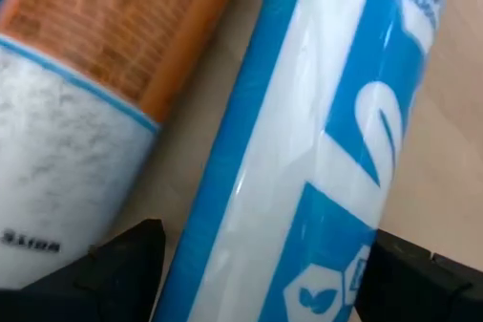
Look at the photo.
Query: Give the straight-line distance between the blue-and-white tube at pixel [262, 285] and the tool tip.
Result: approx. 4.9 cm
